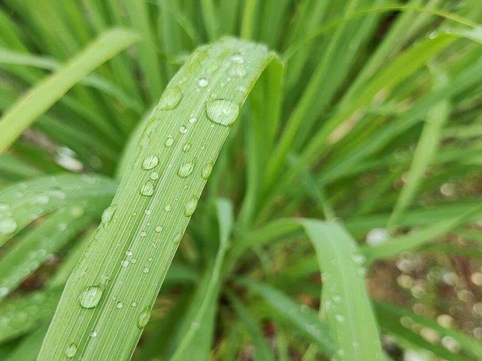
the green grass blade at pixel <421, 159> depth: 0.237m
